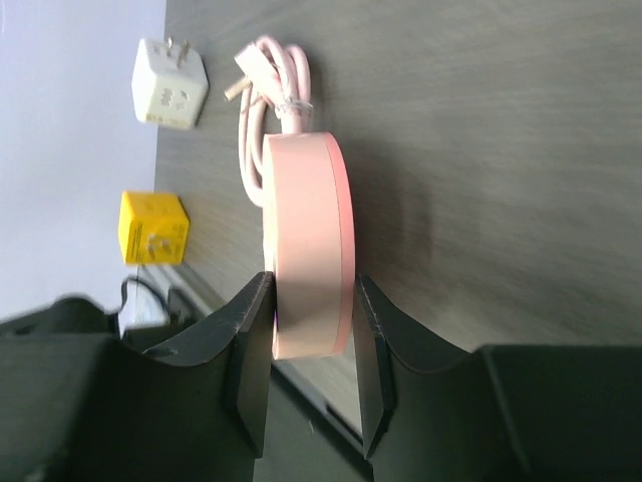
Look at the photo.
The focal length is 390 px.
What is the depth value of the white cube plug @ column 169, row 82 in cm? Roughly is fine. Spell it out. thirty-six centimetres
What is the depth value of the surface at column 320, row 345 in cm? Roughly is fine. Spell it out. fifteen centimetres
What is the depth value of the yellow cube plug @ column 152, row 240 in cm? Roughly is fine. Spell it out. forty-one centimetres
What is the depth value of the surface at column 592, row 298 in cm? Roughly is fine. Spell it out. eleven centimetres
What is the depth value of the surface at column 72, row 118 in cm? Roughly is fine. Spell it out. fifty-two centimetres
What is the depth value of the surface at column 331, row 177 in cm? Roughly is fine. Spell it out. fourteen centimetres
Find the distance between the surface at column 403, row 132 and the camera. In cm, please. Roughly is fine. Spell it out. seventeen centimetres
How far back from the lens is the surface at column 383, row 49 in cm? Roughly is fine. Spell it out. eighteen centimetres
